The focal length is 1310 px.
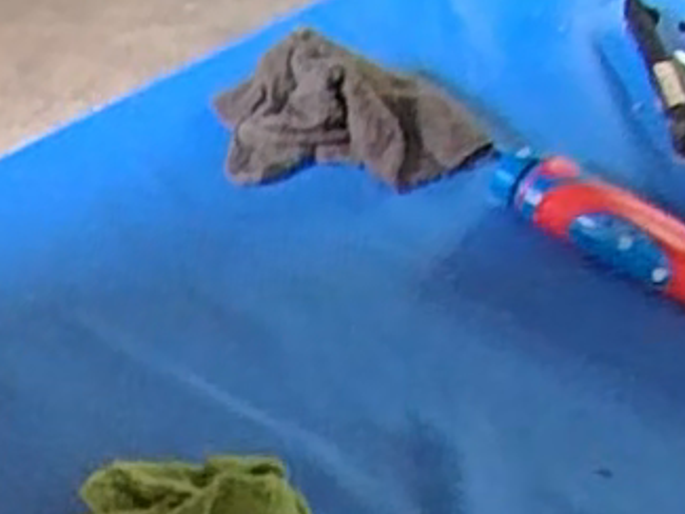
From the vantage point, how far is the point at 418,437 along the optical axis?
1.521 ft

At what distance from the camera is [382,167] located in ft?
1.91

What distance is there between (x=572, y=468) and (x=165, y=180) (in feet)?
0.72

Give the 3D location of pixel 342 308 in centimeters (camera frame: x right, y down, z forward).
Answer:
(0.0, 2.0, 50.9)

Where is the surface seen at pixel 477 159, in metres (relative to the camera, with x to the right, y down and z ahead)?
(0.061, -0.044, 0.597)

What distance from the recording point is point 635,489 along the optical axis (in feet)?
1.48

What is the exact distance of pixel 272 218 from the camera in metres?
0.55

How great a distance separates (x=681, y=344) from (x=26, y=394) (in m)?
0.25

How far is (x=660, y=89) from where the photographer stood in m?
0.64

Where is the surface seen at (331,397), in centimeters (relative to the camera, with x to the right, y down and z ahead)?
(-0.4, 5.1, 47.3)

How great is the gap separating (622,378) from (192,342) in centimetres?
16.1

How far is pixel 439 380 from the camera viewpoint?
48.9 cm

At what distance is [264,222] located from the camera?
0.55 m

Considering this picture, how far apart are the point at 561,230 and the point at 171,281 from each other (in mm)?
161

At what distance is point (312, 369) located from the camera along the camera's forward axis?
19.01 inches

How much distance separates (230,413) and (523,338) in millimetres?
122

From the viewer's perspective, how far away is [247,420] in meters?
0.46

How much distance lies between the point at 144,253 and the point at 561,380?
0.571ft
